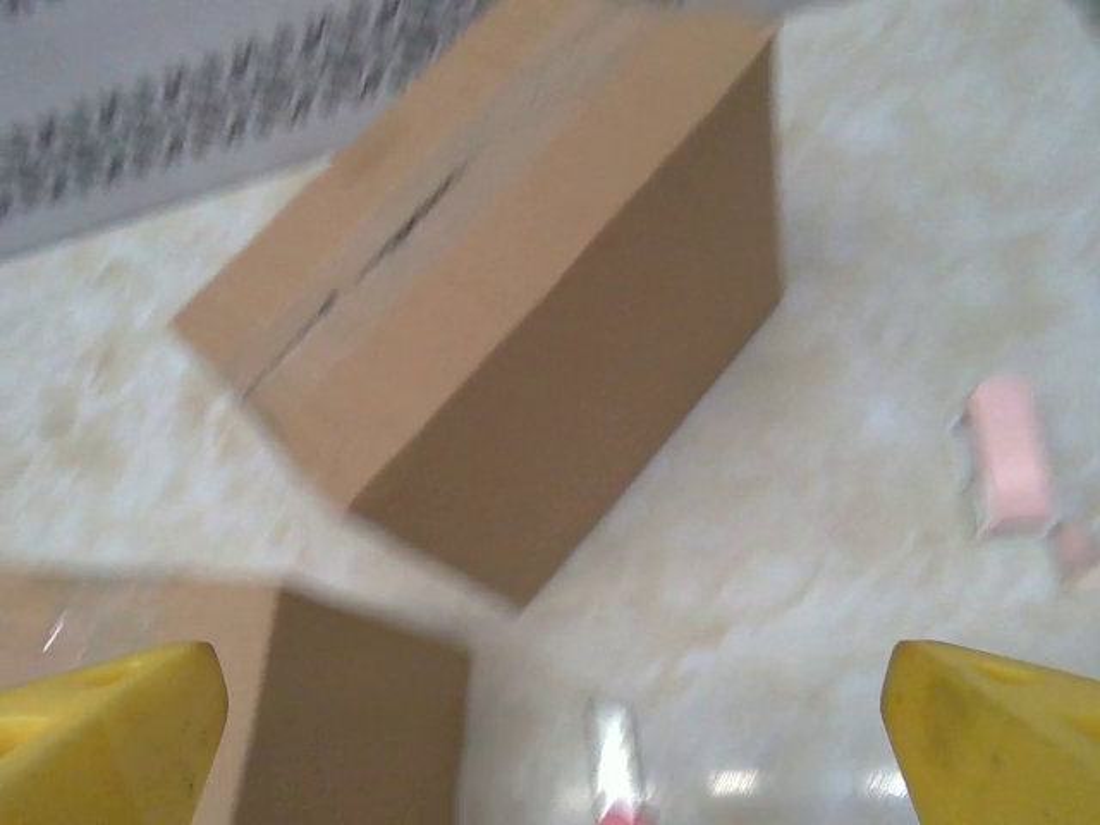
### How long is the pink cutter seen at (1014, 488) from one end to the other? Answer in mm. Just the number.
67

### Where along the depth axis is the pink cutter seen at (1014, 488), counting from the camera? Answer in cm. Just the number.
27.9

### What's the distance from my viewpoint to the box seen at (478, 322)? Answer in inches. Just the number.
8.9

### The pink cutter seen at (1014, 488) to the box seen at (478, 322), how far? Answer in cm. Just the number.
23.3

